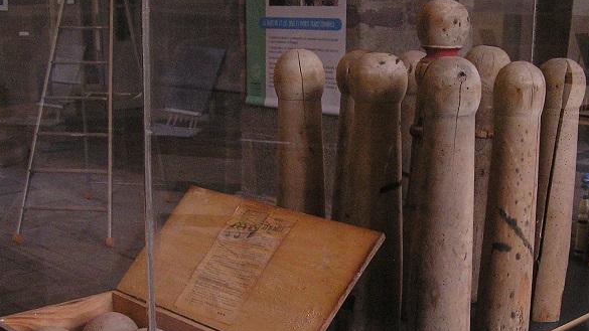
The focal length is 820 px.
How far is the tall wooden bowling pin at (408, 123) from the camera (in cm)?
127.7
